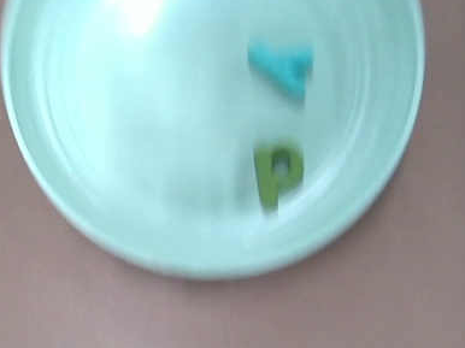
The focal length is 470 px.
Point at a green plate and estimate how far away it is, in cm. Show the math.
Location: (170, 53)
Edges: (6, 102), (418, 102)
Apparent size = 418 - 6 = 412 px
Physical size ≈ 19.4 cm
Depth = focal length * physical size / apparent size = 470 * 19.4 / 412 = 22.1 cm
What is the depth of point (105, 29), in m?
0.238
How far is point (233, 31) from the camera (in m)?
0.238
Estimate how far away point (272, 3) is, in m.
0.236
